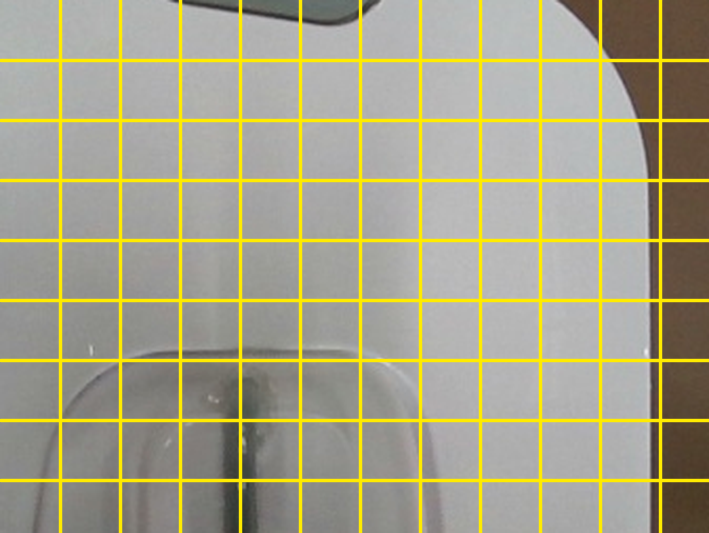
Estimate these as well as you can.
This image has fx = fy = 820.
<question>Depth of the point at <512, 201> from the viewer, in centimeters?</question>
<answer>about 20.6 centimeters</answer>
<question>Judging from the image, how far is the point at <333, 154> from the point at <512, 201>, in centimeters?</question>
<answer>about 4.5 centimeters</answer>
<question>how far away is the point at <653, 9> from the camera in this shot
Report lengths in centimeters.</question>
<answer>about 57.7 centimeters</answer>
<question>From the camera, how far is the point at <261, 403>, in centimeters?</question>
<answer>about 18.7 centimeters</answer>
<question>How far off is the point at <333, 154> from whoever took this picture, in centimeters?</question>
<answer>about 20.0 centimeters</answer>
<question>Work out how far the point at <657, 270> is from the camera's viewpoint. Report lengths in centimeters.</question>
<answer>about 55.3 centimeters</answer>
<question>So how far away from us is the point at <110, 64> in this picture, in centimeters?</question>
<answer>about 18.6 centimeters</answer>
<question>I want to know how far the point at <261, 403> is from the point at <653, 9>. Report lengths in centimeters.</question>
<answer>about 49.0 centimeters</answer>
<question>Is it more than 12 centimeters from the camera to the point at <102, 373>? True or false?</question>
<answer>true</answer>
